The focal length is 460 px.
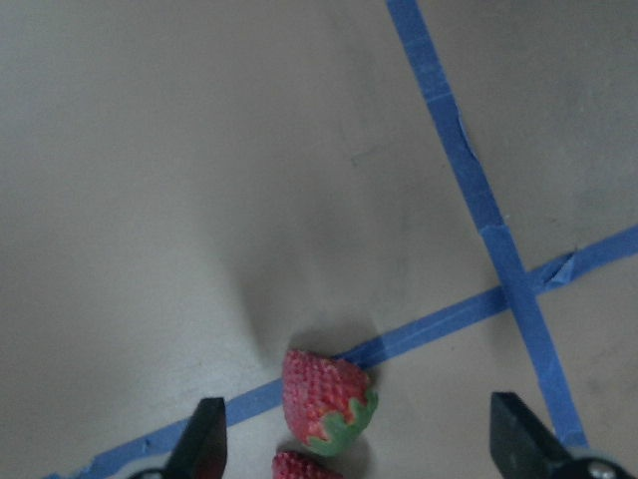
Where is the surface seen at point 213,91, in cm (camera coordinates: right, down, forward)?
(-3.7, -5.3, 16.2)

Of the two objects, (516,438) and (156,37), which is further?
(156,37)

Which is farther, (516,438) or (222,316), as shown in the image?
(222,316)

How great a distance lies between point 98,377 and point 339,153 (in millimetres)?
123

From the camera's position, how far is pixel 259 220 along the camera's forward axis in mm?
168

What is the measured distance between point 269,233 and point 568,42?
125 mm

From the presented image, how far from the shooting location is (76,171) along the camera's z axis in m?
0.17

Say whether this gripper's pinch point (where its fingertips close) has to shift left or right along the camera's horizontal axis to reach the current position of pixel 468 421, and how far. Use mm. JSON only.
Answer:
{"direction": "right", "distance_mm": 45}

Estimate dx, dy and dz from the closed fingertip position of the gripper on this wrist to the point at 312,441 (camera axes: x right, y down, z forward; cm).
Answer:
(-1.5, 0.7, -1.1)

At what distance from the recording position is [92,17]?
0.522 ft

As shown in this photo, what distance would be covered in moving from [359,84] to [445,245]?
65 millimetres

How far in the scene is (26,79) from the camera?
0.16 metres

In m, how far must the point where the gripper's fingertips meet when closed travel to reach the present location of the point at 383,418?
0.02

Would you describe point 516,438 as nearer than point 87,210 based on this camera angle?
Yes

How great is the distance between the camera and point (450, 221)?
16.8cm

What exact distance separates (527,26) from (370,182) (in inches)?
3.00

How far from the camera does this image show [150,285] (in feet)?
0.56

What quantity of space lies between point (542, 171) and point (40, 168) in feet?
0.59

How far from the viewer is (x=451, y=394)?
17.6 centimetres

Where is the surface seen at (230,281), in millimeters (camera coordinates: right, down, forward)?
(-33, 15, 170)

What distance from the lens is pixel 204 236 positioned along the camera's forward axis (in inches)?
6.63

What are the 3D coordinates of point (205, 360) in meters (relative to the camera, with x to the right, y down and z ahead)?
(-0.043, 0.045, 0.174)

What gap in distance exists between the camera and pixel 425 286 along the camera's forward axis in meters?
0.17

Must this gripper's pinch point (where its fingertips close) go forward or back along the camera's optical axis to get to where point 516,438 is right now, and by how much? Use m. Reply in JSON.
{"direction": "back", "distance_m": 0.033}

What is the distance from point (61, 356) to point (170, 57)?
0.12 meters
